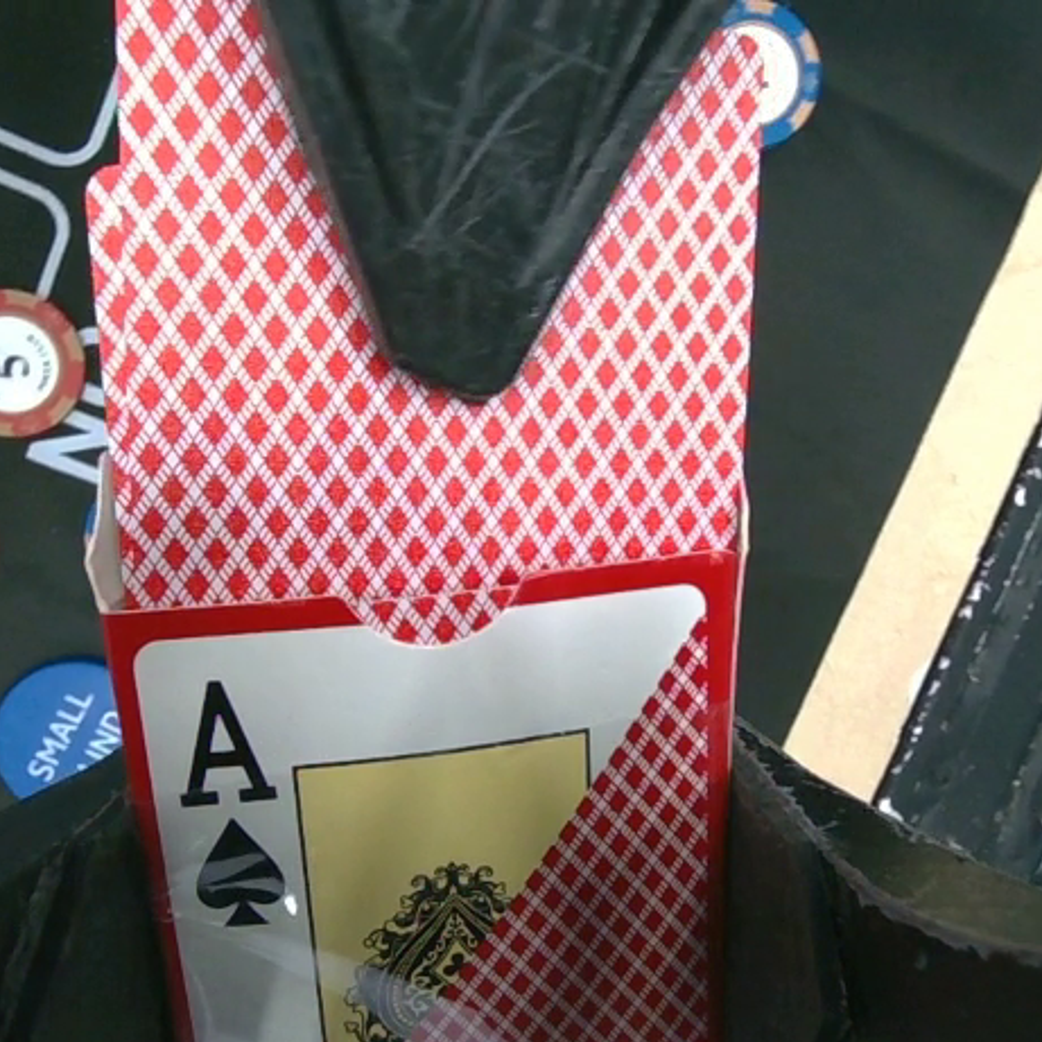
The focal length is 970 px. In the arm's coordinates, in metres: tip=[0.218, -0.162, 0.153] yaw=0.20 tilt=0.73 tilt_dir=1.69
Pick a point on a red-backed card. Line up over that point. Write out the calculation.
Red-backed card: at (419, 622)
Where the gripper would land: (464, 709)
Gap right in the picture ≈ -0.006 m
Gap up in the picture ≈ 0.024 m
Picture right, in the arm's axes = (cos(yaw), sin(yaw)) = (cos(0.20), sin(0.20)) = (0.980, 0.199)
Picture up, in the arm's axes = (-sin(yaw), cos(yaw)) = (-0.199, 0.980)
Move = gap right × picture right + gap up × picture up = -0.006 × (0.980, 0.199) + 0.024 × (-0.199, 0.980) = (-0.011, 0.022) m
New position = tip + move = (0.218, -0.162) + (-0.011, 0.022) = (0.207, -0.140) m
Distance to move = √((-0.011)² + 0.022²) = 0.025 m
Lined up before the move (within 0.02 m)? 0.025 ≥ 0.02, so no
